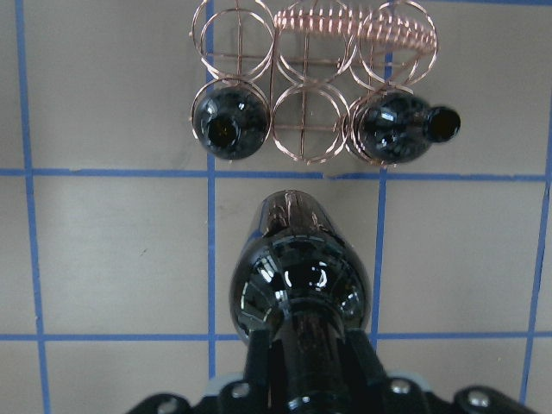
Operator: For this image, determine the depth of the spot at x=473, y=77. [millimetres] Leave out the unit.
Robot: 539
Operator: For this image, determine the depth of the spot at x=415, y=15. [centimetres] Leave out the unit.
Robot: 52.5
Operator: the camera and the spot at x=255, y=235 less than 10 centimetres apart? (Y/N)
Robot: N.
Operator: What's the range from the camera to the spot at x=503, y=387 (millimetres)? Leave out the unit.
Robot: 610
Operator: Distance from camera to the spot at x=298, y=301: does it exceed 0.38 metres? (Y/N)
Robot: N.
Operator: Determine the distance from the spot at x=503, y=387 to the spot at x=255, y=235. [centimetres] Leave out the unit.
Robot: 57.6
